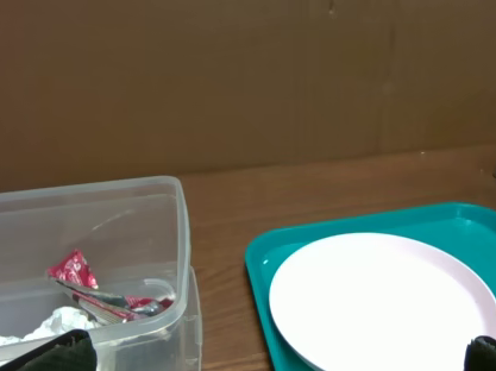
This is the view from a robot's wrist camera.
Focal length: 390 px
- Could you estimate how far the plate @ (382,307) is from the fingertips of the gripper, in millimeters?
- ~262 mm
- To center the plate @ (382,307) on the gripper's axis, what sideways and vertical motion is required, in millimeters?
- 88 mm right, 148 mm down
